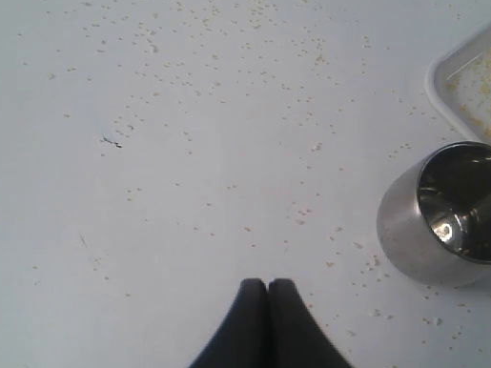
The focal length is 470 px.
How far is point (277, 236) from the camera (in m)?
0.318
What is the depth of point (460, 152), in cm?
26.8
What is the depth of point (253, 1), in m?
0.388
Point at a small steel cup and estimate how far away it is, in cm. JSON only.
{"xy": [459, 214], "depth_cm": 31.2}
